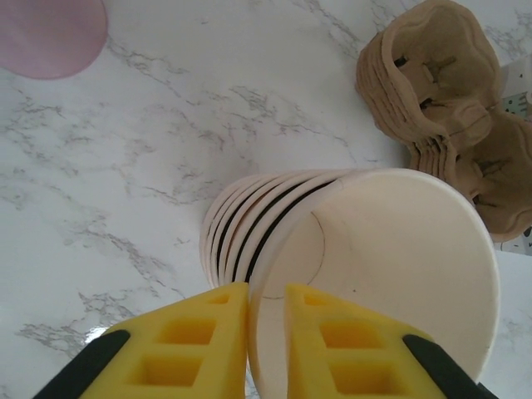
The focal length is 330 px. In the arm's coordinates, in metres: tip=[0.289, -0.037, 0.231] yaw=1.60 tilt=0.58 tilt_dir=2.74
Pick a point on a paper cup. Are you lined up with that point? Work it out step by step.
Paper cup: at (388, 240)
Spot straight below the gripper: (208, 230)
Offset right in the picture ≈ 0.071 m
Offset up in the picture ≈ 0.010 m (measured parallel to the ground, though from here the point appears below the landing spot)
Picture right, in the arm's axes = (cos(yaw), sin(yaw)) = (cos(1.60), sin(1.60)) = (-0.029, 1.000)
Picture up, in the arm's axes = (-sin(yaw), cos(yaw)) = (-1.000, -0.029)
Move = offset right * picture right + offset up * picture up = 0.071 * (-0.029, 1.000) + 0.010 * (-1.000, -0.029) = (-0.012, 0.071) m
Target = tip + move = (0.289, -0.037) + (-0.012, 0.071) = (0.277, 0.034) m
Distance to move = sqrt((-0.012)^2 + 0.071^2) = 0.072 m
Lined up (within 0.02 m)? 0.072 >= 0.02, so no
